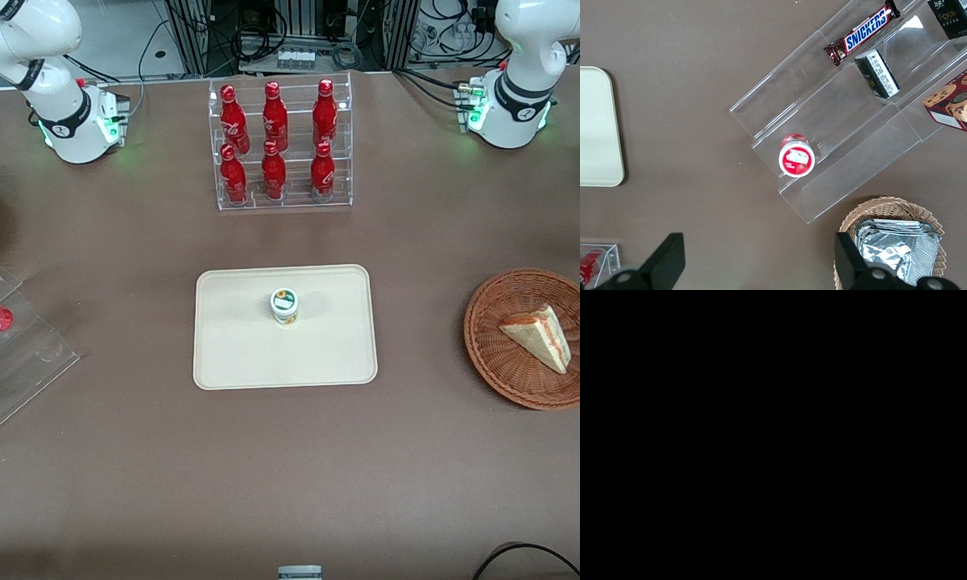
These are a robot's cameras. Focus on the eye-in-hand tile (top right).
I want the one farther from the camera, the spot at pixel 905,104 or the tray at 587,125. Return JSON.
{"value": "tray at 587,125"}

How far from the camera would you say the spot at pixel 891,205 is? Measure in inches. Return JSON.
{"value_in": 22}

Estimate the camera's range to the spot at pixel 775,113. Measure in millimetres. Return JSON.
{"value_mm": 550}

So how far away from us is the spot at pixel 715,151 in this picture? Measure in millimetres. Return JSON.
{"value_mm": 577}

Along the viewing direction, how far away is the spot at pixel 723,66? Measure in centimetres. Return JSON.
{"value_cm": 53}

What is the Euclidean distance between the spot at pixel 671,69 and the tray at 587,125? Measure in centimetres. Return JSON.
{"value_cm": 23}

